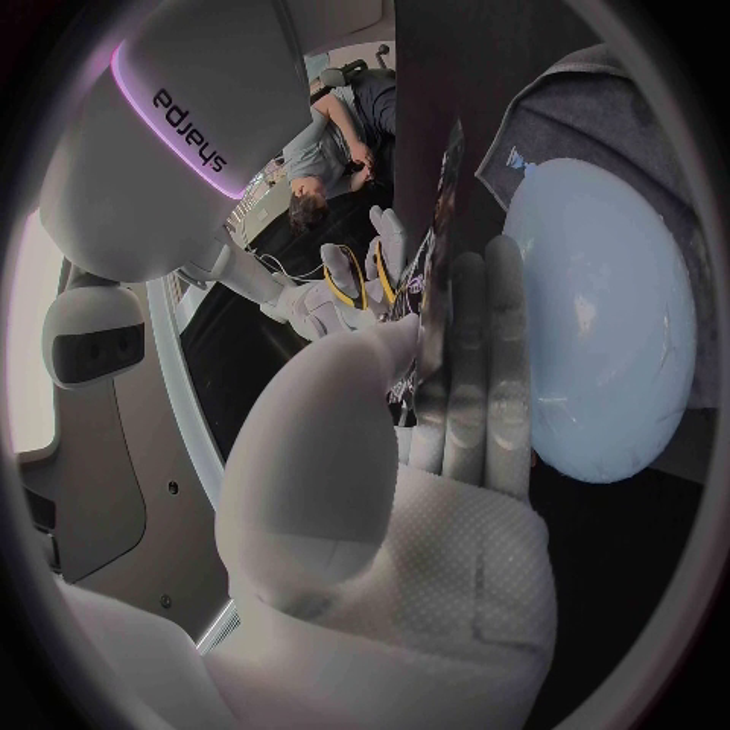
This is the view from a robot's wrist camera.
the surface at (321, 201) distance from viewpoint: 92.7 centimetres
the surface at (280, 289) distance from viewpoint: 47.4 centimetres
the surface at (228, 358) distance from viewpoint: 144.0 centimetres
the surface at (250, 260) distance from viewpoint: 41.2 centimetres
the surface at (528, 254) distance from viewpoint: 10.1 centimetres
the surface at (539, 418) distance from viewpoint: 11.0 centimetres
